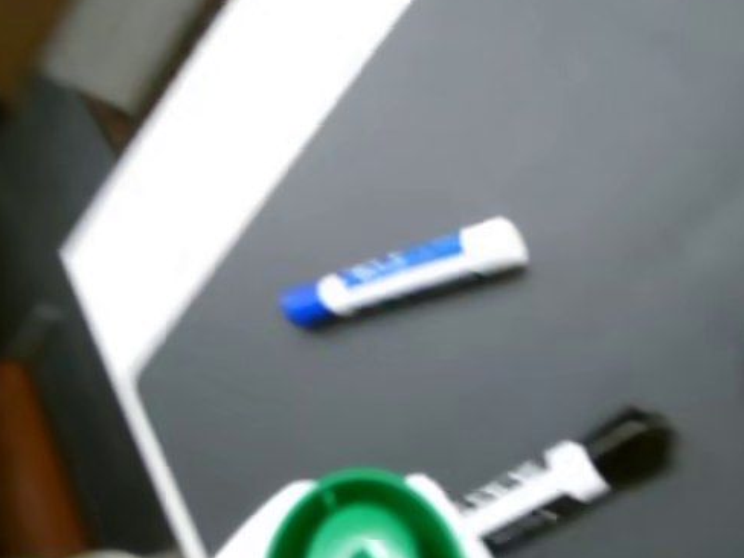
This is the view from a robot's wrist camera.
> What's the camera depth reading for the blue marker near (401, 273) in inches?
approx. 9.4 inches
> What's the camera depth reading for the black marker near (567, 476) in inches?
approx. 7.4 inches
> What's the camera depth reading for the mat near (604, 86) in inches?
approx. 8.4 inches
> Tell me the width of the blue marker near (401, 273) in the real world. Report lengths in inches.
approx. 0.8 inches
